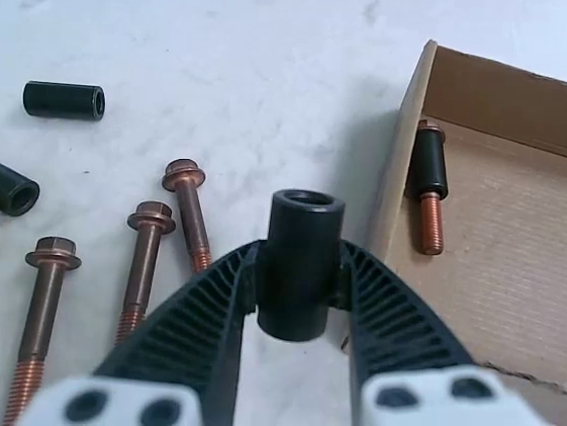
greater camera distance (the cardboard box, the held sleeve) = the cardboard box
the held sleeve width (real) = 0.023 m
physical length of the held sleeve = 0.042 m
